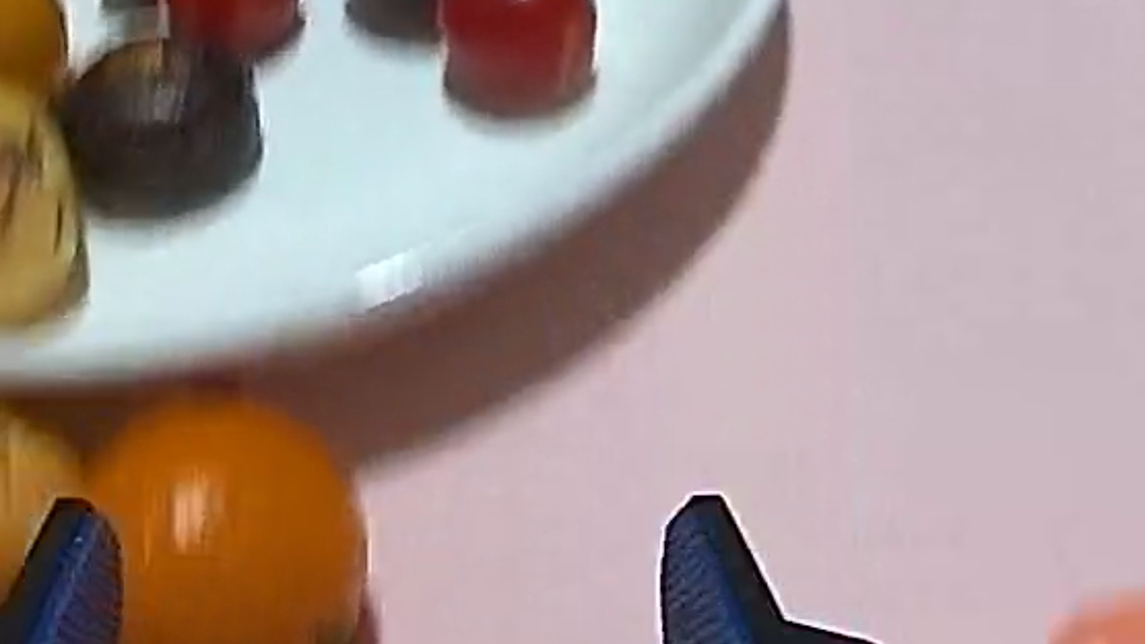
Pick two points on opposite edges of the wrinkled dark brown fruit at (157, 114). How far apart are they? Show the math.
Actual size ≈ 3.3 cm
Endpoints: (143, 40), (177, 212)
Size in the image = √((177 − 143)² + (212 − 40)²) = 175 px
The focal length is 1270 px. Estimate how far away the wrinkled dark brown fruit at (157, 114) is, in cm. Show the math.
Distance = focal length × actual size / size in the image = 1270 × 3.3 / 175 = 23.9 cm
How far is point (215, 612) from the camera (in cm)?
14.8
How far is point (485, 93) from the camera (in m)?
0.248
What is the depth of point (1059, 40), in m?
0.247
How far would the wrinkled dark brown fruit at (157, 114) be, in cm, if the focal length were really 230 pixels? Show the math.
Distance = focal length × actual size / size in the image = 230 × 3.3 / 175 = 4.3 cm
